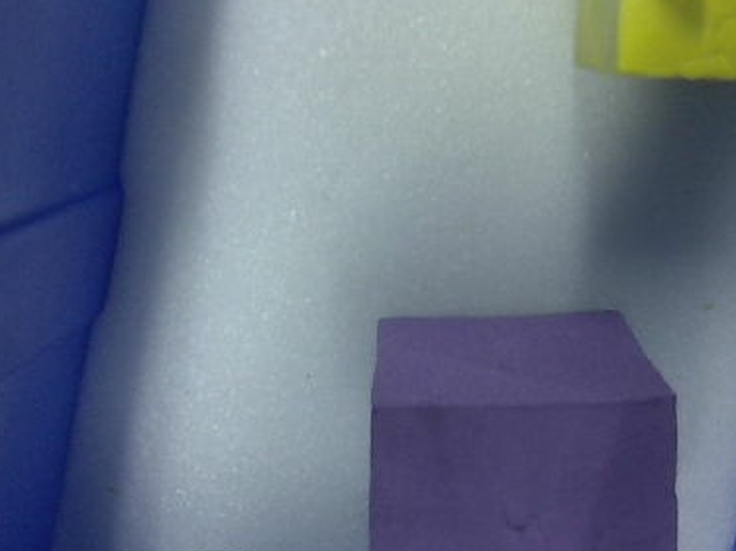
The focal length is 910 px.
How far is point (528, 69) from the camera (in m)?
0.215
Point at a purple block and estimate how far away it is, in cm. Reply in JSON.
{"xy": [523, 512], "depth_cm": 16.9}
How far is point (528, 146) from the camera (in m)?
0.219
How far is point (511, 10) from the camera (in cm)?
21.3
